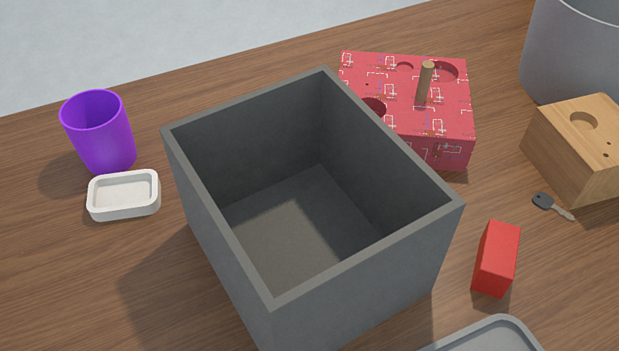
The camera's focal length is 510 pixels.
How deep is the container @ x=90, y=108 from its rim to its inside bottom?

7 centimeters

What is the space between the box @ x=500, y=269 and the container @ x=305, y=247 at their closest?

4 centimeters

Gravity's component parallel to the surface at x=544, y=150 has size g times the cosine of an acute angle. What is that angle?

0 deg

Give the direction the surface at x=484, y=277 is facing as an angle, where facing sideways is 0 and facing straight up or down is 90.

0 deg

